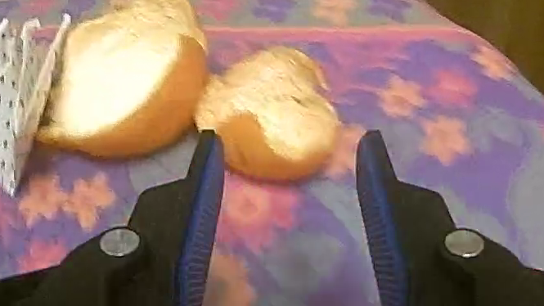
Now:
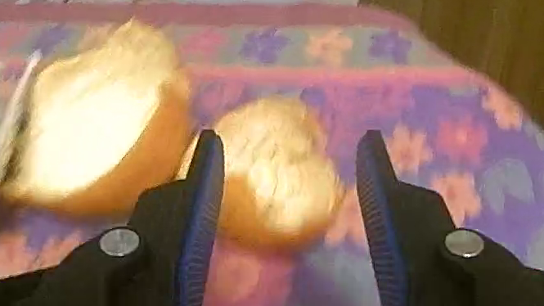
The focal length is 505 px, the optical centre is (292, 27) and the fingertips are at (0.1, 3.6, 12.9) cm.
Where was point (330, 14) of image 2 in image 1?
out of view
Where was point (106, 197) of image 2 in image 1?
[131, 138]
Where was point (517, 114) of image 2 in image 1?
[508, 69]
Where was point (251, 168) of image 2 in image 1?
[260, 109]
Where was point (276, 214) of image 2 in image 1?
[282, 148]
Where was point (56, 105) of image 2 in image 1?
[86, 60]
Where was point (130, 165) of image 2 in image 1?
[152, 110]
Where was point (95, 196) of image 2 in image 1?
[120, 138]
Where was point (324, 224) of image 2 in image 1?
[326, 157]
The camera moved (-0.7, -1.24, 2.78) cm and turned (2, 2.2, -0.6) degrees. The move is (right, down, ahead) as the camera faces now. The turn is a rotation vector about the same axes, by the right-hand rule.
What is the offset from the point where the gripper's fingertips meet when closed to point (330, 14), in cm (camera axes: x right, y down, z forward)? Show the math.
In image 1: out of view, so can't triangulate
Depth ≈ 32.4 cm
Right of the camera = (x - centre x) · depth / focal length = (330 - 292) · 32.4 / 505 = 2.4 cm
Down from the camera = (y - centre y) · depth / focal length = (14 - 27) · 32.4 / 505 = -0.8 cm
From the fingertips = (right, down, depth) - fingertips = (2.4, -0.8, 32.4) - (0.1, 3.6, 12.9) = (2.3, -4.4, 19.5) cm
Between the fingers? no
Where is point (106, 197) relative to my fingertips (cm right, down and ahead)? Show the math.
In image 1: (131, 138)
Lens distortion: too large to triangulate
Depth ≈ 18.1 cm
Right of the camera ≈ -7.3 cm
Down from the camera ≈ 6.7 cm
From the fingertips = (right, down, depth) - fingertips = (-7.3, 6.7, 18.1) - (0.1, 3.6, 12.9) = (-7.4, 3.1, 5.2) cm
Between the fingers? no
